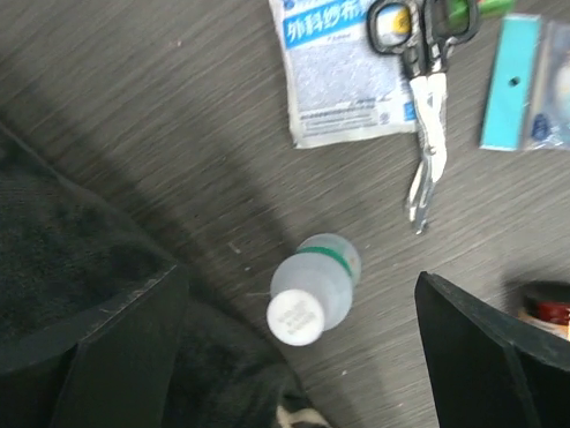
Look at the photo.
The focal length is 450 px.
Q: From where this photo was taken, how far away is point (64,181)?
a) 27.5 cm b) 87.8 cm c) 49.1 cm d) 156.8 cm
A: a
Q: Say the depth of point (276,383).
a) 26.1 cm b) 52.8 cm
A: a
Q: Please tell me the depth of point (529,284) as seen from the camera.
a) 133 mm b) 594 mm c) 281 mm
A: c
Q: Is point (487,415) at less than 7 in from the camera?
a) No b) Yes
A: b
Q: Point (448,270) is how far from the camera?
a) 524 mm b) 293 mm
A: b
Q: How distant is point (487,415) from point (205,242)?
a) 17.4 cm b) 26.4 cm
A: b
